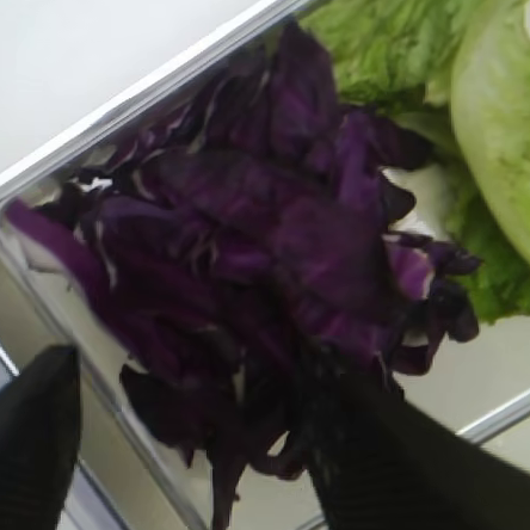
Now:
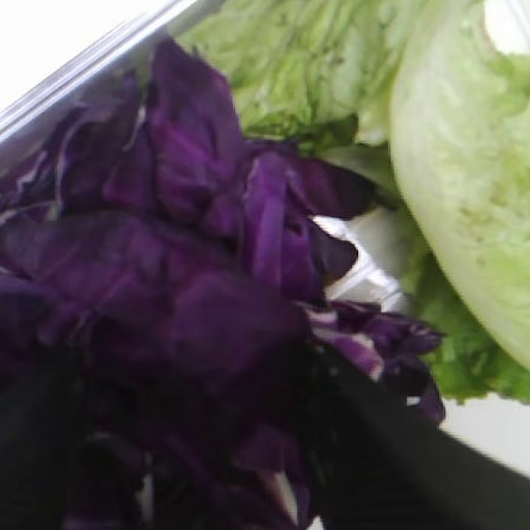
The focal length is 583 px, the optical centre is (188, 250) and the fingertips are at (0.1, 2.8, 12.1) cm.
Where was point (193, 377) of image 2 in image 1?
[293, 272]
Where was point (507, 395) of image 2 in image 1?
out of view
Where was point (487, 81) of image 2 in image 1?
[525, 61]
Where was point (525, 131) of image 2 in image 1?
out of view
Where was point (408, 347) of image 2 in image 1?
[453, 269]
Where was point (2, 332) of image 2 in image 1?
[146, 241]
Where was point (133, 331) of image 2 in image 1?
[249, 236]
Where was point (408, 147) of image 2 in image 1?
[464, 105]
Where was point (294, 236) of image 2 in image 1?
[369, 180]
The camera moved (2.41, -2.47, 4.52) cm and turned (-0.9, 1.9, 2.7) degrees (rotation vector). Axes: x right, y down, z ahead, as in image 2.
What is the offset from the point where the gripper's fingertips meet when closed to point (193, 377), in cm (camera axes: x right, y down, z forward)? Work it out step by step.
In image 1: (293, 272)
Lens distortion: small
Without the rotation = (293, 272) rotated by (0.9, -1.9, -2.7) degrees = (274, 258)
Shift in y = 258 - 377 = -119 px
Pixels from centre = 258 - 250 = 8 px
Depth = (focal length · move down - pixels from centre · move ahead) / shift = (583 · (-2.47) - 8 · 4.52) / (-119) = (-1440.01 - 36.16) / (-119) = -1476.17 / (-119) = 12.4 cm
Right of the camera = (x - centre x) · depth / focal length = (193 - 188) · 12.4 / 583 = 0.1 cm
Down from the camera = (y - centre y) · depth / focal length = (377 - 250) · 12.4 / 583 = 2.7 cm
Offset = (right, down, depth) - fingertips = (0.1, 2.7, 12.4) - (0.1, 2.8, 12.1) = (0.0, -0.1, 0.3) cm
Would the fingertips close on that exact spot? yes
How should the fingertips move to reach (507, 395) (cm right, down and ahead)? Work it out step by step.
In image 1: out of view, so can't triangulate
Estimated depth ≈ 14.8 cm
Right of the camera = (x - centre x) · depth / focal length = (507 - 188) · 14.8 / 583 = 8.1 cm
Down from the camera = (y - centre y) · depth / focal length = (395 - 250) · 14.8 / 583 = 3.7 cm
Offset = (right, down, depth) - fingertips = (8.1, 3.7, 14.8) - (0.1, 2.8, 12.1) = (8.0, 0.9, 2.7) cm
Would the fingertips close on that exact spot? no
